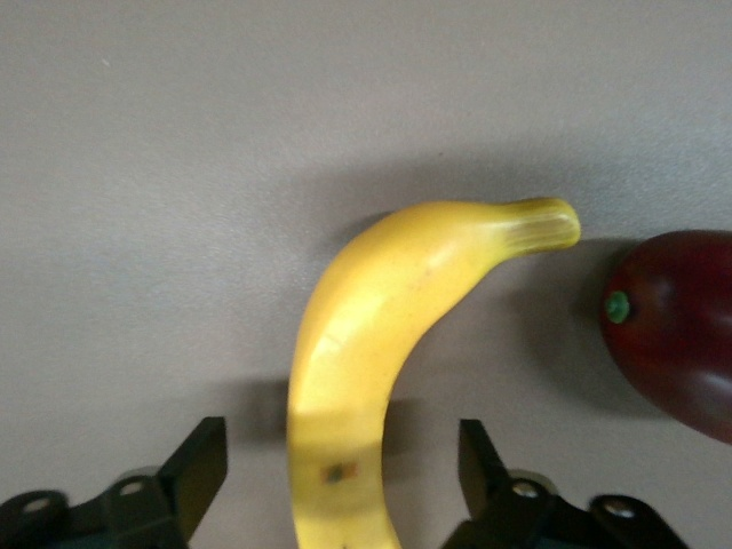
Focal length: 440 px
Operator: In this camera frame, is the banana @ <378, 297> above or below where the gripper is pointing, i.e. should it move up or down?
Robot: up
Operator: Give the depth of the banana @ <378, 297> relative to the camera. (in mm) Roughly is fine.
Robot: about 133 mm
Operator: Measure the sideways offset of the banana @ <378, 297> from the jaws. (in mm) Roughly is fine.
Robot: right 13 mm
